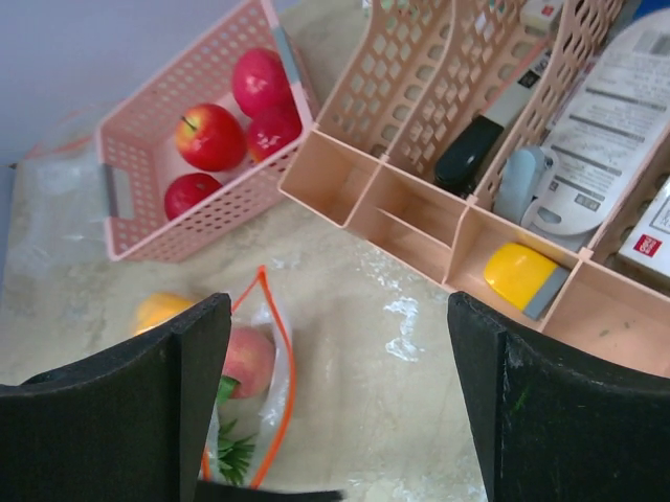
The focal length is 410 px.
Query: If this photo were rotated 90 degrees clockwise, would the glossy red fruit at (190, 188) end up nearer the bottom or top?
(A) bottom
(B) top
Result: B
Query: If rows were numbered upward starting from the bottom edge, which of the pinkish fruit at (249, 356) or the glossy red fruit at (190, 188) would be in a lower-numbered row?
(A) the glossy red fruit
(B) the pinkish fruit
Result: B
